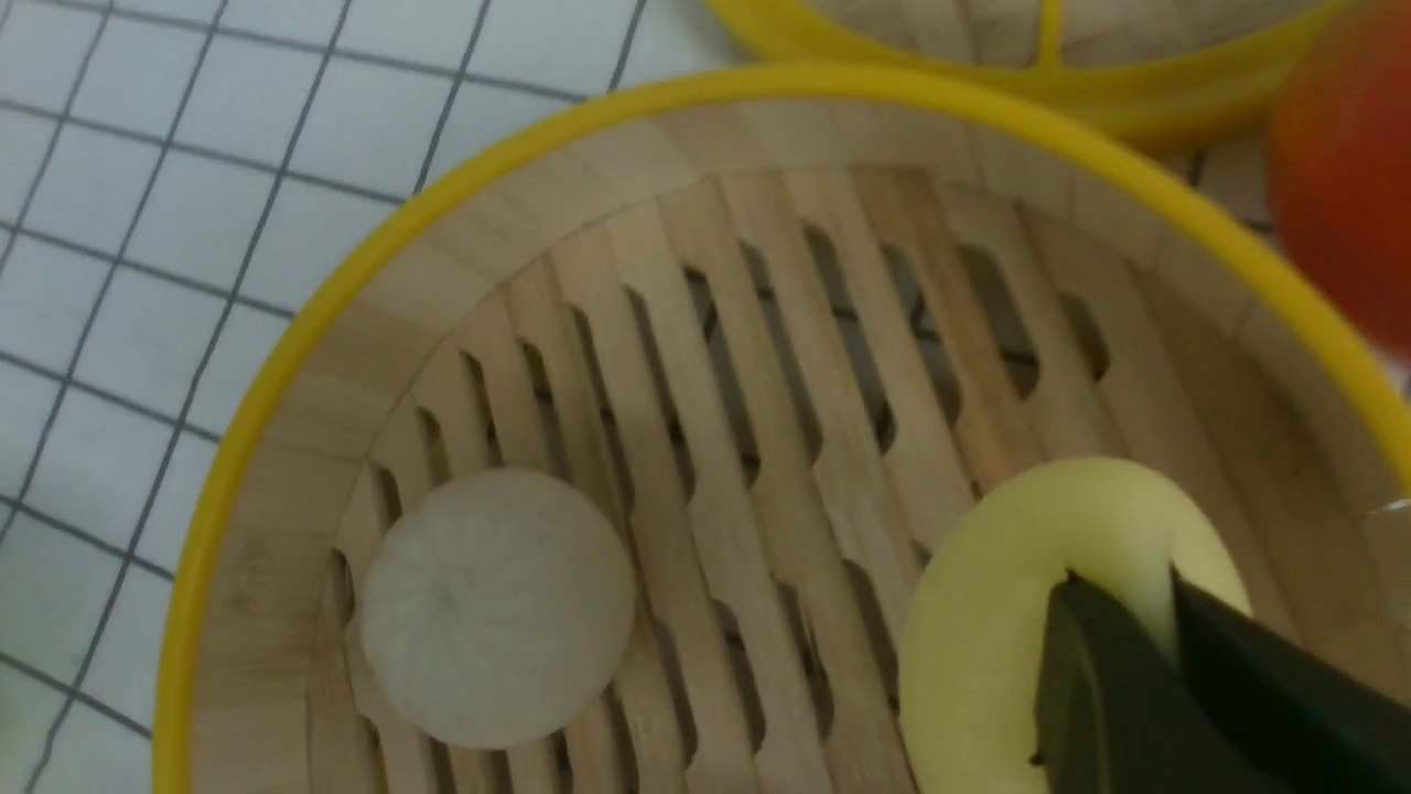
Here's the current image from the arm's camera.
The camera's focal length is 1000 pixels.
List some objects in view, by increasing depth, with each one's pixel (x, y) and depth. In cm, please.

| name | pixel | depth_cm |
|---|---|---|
| red round object | [1339, 146] | 15.6 |
| white round dumpling | [495, 610] | 17.4 |
| bamboo steamer basket | [786, 328] | 21.3 |

